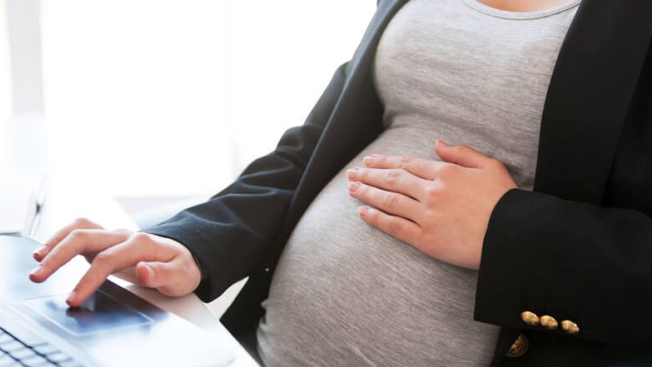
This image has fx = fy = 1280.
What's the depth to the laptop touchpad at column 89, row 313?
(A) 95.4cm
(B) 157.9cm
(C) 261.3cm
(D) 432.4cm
(A)
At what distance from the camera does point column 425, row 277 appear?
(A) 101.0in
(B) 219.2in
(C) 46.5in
(C)
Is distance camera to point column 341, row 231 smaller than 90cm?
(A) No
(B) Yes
(A)
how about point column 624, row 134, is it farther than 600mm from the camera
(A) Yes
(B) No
(A)
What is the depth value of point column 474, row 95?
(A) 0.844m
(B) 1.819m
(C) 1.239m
(C)
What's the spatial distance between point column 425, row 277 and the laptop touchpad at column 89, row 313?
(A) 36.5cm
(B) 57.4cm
(A)
